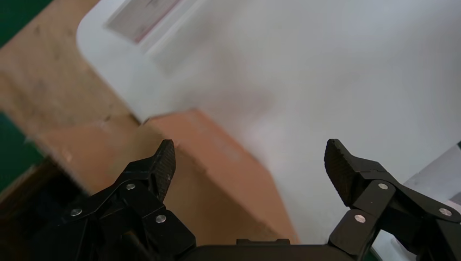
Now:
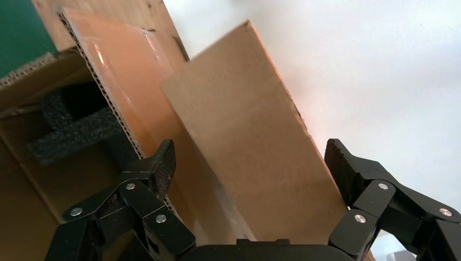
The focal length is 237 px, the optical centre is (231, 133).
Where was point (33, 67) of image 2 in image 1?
[22, 178]
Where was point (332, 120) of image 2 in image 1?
[276, 140]
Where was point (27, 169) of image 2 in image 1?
out of view
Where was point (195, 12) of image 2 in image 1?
[141, 91]
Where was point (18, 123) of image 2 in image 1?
[13, 225]
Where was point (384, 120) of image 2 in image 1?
[315, 127]
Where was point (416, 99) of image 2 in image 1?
[332, 104]
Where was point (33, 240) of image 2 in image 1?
out of view
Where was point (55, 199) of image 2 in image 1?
out of view
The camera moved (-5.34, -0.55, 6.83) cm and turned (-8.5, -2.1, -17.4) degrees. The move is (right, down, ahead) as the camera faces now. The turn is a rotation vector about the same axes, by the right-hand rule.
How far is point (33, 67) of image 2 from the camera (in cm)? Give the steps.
Match in image 1: (22, 178)
Lens distortion: small
Corrected for the turn = (22, 178) rotated by (8.5, 2.1, 17.4) degrees = (38, 81)
Disparity in y = 81 − 67 = 14 px
Pixels from centre = 81 − 133 = -52 px
Depth = (focal length × move down − pixels from centre × move ahead) / disparity = (237 × (-0.55) − (-52) × 6.83) / 14 = (-130.35 − (-355.16)) / 14 = 224.81 / 14 = 16.1 cm
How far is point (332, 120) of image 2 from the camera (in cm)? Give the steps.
Match in image 1: (276, 140)
Lens distortion: small
Corrected for the turn = (276, 140) rotated by (8.5, 2.1, 17.4) degrees = (286, 120)
Disparity in x = 286 − 332 = -46 px
Pixels from centre = 286 − 231 = 55 px
Depth = (focal length × move right − pixels from centre × move ahead) / disparity = (237 × (-5.34) − 55 × 6.83) / (-46) = (-1265.58 − 375.65) / (-46) = -1641.23 / (-46) = 35.7 cm
